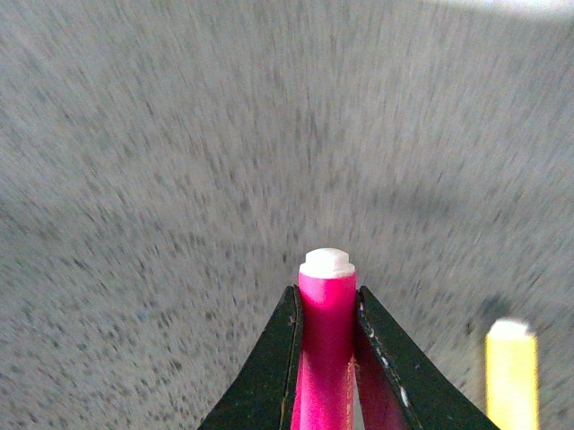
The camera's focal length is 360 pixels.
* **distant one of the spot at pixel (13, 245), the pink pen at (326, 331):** the spot at pixel (13, 245)
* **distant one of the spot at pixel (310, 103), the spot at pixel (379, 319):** the spot at pixel (310, 103)
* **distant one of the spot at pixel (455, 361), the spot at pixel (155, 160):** the spot at pixel (155, 160)
